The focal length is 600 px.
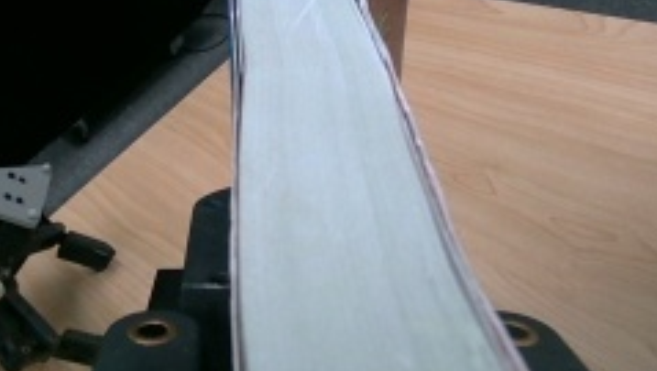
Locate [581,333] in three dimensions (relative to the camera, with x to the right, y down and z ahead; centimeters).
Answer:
(12.9, 7.7, 32.8)

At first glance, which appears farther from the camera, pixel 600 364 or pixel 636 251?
pixel 636 251

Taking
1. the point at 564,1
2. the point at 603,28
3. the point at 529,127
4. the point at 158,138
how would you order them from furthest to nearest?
the point at 564,1
the point at 158,138
the point at 603,28
the point at 529,127

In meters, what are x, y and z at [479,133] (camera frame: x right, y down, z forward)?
(0.104, -0.037, 0.441)

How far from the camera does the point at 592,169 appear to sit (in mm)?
396

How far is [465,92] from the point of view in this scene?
0.473 m

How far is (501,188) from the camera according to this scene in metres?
0.404

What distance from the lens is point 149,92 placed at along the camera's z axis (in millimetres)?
1692

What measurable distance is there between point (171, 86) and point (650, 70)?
1421 mm

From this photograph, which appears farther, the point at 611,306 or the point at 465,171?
the point at 465,171

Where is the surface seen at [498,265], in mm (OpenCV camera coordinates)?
(98, 47, 367)

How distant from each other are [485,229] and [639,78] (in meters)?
0.157

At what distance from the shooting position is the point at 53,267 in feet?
1.540

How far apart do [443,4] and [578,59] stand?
0.140 m

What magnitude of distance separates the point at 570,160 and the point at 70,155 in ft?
4.872

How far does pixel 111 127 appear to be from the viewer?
5.355ft

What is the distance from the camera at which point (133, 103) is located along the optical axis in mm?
1681

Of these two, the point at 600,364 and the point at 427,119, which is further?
the point at 427,119

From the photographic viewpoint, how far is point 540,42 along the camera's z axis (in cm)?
48.6

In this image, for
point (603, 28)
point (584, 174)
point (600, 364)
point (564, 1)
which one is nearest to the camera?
point (600, 364)

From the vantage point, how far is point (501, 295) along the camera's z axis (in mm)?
354

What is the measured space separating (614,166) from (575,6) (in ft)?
3.857

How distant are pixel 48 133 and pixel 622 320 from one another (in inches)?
57.10
